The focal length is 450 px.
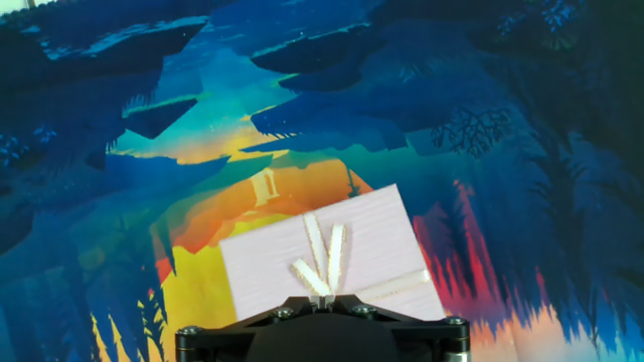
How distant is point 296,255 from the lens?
36.1cm

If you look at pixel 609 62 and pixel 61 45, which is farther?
pixel 609 62

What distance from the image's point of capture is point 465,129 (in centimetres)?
43.6

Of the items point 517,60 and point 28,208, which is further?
point 517,60

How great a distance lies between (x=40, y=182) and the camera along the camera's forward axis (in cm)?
41.2

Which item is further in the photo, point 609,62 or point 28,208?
point 609,62

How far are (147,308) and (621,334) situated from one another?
1.491ft

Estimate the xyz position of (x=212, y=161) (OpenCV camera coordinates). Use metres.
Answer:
(-0.105, -0.024, 0.421)

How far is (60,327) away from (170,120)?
212 millimetres

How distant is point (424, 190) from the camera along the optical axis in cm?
43.3

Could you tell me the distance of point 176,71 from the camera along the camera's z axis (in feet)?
1.38

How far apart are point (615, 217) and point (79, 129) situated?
51.3cm

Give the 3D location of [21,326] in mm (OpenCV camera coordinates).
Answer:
(-275, 125, 410)

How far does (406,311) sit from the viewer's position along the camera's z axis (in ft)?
1.14

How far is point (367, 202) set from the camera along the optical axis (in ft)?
1.22

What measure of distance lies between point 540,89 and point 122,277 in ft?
1.42

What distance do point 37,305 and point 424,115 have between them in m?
0.40

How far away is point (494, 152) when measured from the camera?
1.434 feet

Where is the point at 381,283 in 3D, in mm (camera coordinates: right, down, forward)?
(44, 74, 353)

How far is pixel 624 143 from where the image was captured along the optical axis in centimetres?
44.6

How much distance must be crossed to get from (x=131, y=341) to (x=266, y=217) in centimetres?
16.6
